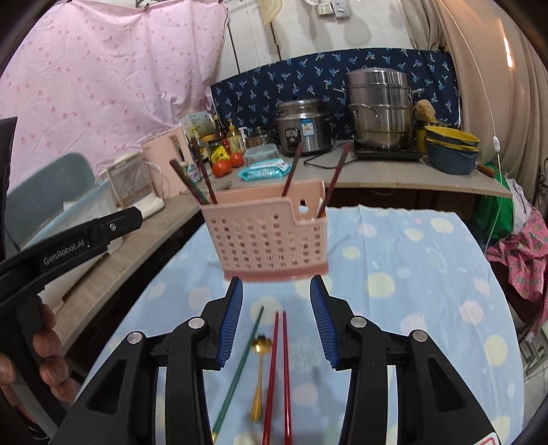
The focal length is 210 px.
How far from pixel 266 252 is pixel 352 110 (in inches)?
27.68

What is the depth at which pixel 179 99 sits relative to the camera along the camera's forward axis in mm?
924

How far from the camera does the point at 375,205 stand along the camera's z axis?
68.9 cm

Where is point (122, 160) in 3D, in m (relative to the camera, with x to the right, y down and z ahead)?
(-0.485, -0.222, 0.517)

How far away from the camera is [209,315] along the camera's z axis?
0.085 meters

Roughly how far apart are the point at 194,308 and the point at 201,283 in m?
0.059

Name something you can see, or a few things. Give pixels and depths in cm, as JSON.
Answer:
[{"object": "red chopsticks", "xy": [272, 373], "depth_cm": 21.6}, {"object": "clothed tabletop", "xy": [428, 307], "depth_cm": 23.7}]

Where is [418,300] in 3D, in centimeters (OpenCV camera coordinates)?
(21.5, 10.5, 25.4)

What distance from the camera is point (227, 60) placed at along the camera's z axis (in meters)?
1.037

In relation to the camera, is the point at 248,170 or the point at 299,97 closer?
the point at 248,170

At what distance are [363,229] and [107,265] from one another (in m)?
0.620

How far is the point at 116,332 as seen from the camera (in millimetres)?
286

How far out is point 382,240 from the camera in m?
0.386

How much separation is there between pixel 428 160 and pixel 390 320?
2.532 feet

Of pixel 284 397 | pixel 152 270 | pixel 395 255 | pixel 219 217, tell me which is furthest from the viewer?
pixel 152 270

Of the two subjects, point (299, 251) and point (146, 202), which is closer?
point (299, 251)

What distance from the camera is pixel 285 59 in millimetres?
959

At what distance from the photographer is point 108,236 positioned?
0.112m
